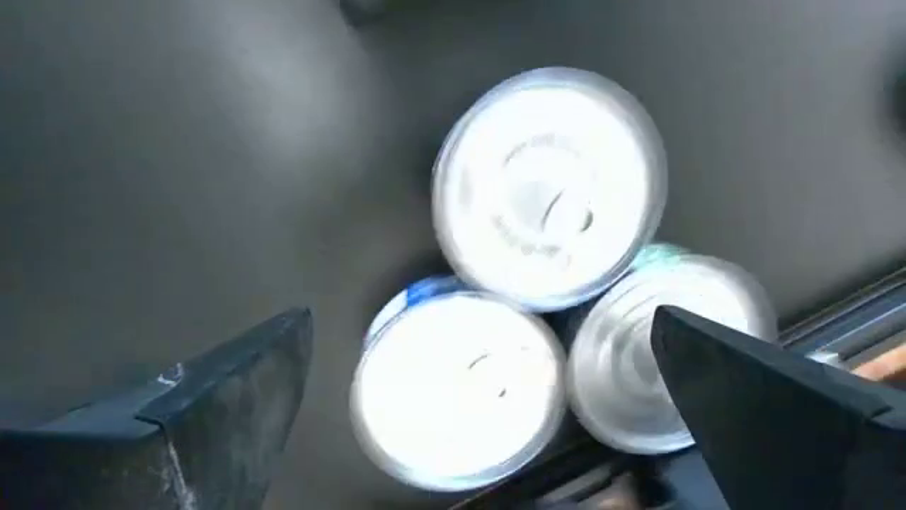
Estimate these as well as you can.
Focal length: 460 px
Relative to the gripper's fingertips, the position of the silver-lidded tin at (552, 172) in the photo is higher.
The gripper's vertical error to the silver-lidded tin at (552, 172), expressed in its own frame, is 25 mm up.
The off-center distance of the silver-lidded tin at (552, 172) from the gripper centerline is 26 mm to the right.
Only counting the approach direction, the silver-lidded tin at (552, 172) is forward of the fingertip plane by 74 mm.
